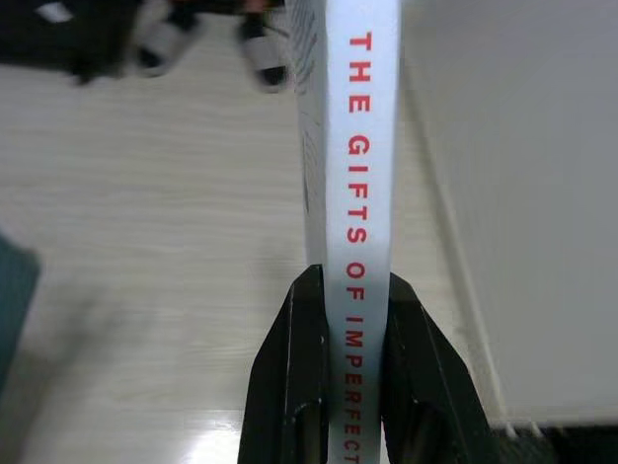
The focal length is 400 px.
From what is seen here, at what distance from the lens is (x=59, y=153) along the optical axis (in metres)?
0.90

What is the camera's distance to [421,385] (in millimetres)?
63

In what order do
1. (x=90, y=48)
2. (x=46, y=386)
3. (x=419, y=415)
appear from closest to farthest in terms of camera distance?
(x=419, y=415)
(x=46, y=386)
(x=90, y=48)

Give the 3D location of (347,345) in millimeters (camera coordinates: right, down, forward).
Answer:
(7, 21, 74)

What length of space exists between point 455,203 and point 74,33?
1006 millimetres

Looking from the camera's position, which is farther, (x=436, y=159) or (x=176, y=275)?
(x=436, y=159)

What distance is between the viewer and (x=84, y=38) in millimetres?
966

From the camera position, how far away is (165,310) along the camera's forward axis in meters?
0.81

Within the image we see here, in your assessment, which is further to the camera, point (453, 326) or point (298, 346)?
point (453, 326)

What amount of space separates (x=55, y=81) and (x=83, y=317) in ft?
2.00

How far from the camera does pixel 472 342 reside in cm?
82.6

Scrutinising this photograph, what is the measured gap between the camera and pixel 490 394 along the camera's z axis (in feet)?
2.55

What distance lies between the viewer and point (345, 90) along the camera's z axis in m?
0.07

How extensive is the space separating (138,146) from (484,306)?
0.86 metres

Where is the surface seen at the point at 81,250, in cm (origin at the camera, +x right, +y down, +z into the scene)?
(-46.9, 3.8, 83.3)

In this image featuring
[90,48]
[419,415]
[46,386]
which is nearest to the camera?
[419,415]

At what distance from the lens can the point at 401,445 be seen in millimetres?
68

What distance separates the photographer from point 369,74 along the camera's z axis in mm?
63

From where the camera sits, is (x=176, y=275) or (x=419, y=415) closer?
(x=419, y=415)

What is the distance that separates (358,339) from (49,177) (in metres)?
0.99

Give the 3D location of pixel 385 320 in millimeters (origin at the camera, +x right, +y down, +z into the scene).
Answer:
(14, 16, 72)

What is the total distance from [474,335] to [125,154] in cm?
85.9
